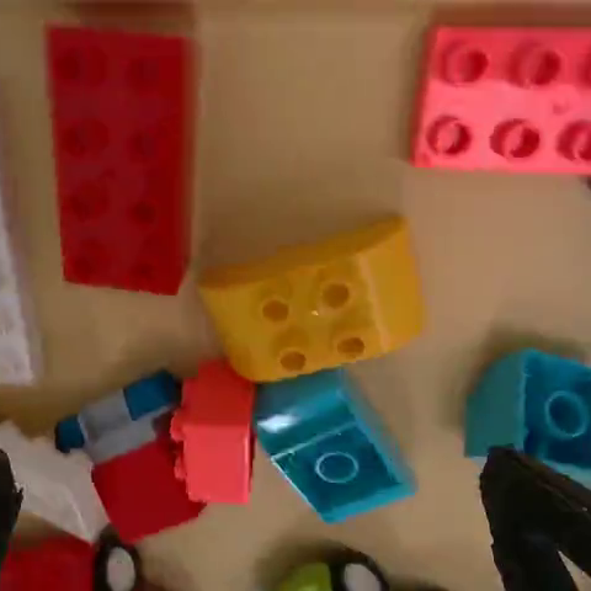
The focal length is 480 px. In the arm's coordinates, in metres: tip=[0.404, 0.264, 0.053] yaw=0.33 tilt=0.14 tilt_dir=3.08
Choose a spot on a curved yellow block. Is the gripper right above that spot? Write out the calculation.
Curved yellow block: at (324, 302)
Going straight down, the gripper lands at: (271, 351)
Gap right in the image ≈ 0.014 m
Gap up in the image ≈ 0.016 m
Image right, in the arm's axes = (cos(yaw), sin(yaw)) = (cos(0.33), sin(0.33)) = (0.946, 0.324)
Image up, in the arm's axes = (-sin(yaw), cos(yaw)) = (-0.324, 0.946)
Move = gap right · image right + gap up · image up = 0.014 · (0.946, 0.324) + 0.016 · (-0.324, 0.946) = (0.008, 0.020) m
Target = tip + move = (0.404, 0.264) + (0.008, 0.020) = (0.412, 0.284) m
Length of the move = √(0.008² + 0.020²) = 0.022 m
Lined up (within 0.02 m)? 0.022 ≥ 0.02, so no
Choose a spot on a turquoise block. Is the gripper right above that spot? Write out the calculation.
Turquoise block: at (318, 399)
Going straight down, the gripper lands at: (271, 351)
Gap right in the image ≈ 0.015 m
Gap up in the image ≈ -0.016 m
Image right, in the arm's axes = (cos(yaw), sin(yaw)) = (cos(0.33), sin(0.33)) = (0.946, 0.324)
Image up, in the arm's axes = (-sin(yaw), cos(yaw)) = (-0.324, 0.946)
Move = gap right · image right + gap up · image up = 0.015 · (0.946, 0.324) + (-0.016) · (-0.324, 0.946) = (0.019, -0.010) m
Target = tip + move = (0.404, 0.264) + (0.019, -0.010) = (0.423, 0.254) m
Length of the move = √(0.019² + (-0.010)²) = 0.021 m
Lined up (within 0.02 m)? 0.021 ≥ 0.02, so no
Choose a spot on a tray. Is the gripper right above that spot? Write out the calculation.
Tray: at (299, 100)
Going straight down, the gripper lands at: (271, 351)
Gap right in the image ≈ 0.004 m
Gap up in the image ≈ 0.068 m
Image right, in the arm's axes = (cos(yaw), sin(yaw)) = (cos(0.33), sin(0.33)) = (0.946, 0.324)
Image up, in the arm's axes = (-sin(yaw), cos(yaw)) = (-0.324, 0.946)
Move = gap right · image right + gap up · image up = 0.004 · (0.946, 0.324) + 0.068 · (-0.324, 0.946) = (-0.018, 0.066) m
Target = tip + move = (0.404, 0.264) + (-0.018, 0.066) = (0.386, 0.330) m
Length of the move = √((-0.018)² + 0.066²) = 0.068 m
Lined up (within 0.02 m)? 0.068 ≥ 0.02, so no
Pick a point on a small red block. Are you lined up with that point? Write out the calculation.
Small red block: at (216, 445)
Going straight down, the gripper lands at: (271, 351)
Gap right in the image ≈ -0.016 m
Gap up in the image ≈ -0.027 m
Image right, in the arm's axes = (cos(yaw), sin(yaw)) = (cos(0.33), sin(0.33)) = (0.946, 0.324)
Image up, in the arm's axes = (-sin(yaw), cos(yaw)) = (-0.324, 0.946)
Move = gap right · image right + gap up · image up = -0.016 · (0.946, 0.324) + (-0.027) · (-0.324, 0.946) = (-0.006, -0.031) m
Target = tip + move = (0.404, 0.264) + (-0.006, -0.031) = (0.398, 0.233) m
Length of the move = √((-0.006)² + (-0.031)²) = 0.032 m
Lined up (within 0.02 m)? 0.032 ≥ 0.02, so no
